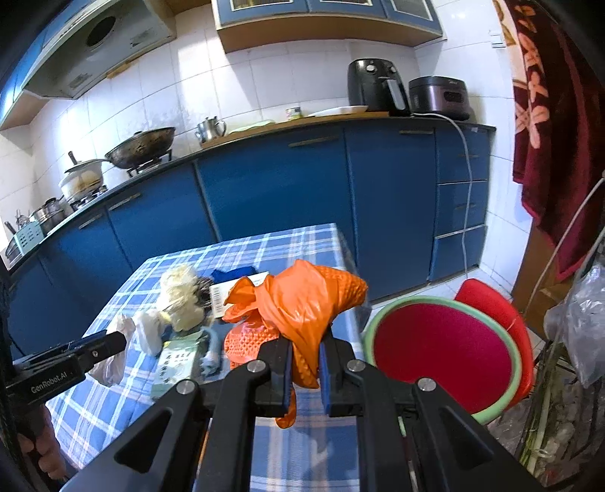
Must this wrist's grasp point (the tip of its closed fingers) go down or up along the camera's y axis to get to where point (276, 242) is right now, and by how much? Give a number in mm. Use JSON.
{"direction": "up", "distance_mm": 80}

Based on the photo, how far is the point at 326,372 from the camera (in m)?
0.07

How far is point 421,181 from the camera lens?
766 mm

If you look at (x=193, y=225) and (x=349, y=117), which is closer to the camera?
(x=349, y=117)

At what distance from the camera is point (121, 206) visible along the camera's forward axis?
59.8 cm

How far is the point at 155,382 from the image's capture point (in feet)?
0.67

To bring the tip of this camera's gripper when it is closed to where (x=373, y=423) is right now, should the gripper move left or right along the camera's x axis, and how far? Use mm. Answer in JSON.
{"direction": "right", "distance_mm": 17}

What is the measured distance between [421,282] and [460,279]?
0.27 metres

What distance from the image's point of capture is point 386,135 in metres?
0.66

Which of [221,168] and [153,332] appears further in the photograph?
[221,168]

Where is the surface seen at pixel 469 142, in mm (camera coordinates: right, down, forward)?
(717, -517, 707)

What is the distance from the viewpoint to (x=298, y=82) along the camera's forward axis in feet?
3.02

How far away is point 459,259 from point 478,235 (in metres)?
0.18

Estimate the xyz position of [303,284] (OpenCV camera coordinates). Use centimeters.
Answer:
(0.0, 1.1, 11.1)

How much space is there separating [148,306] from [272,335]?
0.40 m

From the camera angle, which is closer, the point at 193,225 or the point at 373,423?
the point at 373,423

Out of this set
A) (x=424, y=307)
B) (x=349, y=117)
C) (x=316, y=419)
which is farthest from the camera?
(x=349, y=117)

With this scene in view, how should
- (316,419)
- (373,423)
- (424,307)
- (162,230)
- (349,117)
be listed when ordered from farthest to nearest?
(162,230) > (349,117) > (424,307) > (316,419) > (373,423)

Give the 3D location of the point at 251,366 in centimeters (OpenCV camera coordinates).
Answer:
(-1.8, 3.6, 7.4)

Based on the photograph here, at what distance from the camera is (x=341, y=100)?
1002 millimetres

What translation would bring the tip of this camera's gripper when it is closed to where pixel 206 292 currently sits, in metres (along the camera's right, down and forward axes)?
(-0.150, 0.009, 0.204)

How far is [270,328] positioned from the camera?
104 mm

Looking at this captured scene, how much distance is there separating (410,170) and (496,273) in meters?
0.80

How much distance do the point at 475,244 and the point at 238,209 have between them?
114.8 centimetres

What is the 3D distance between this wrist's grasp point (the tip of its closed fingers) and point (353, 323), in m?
0.16

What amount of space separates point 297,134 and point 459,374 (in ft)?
2.42

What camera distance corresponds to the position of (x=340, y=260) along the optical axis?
395 mm
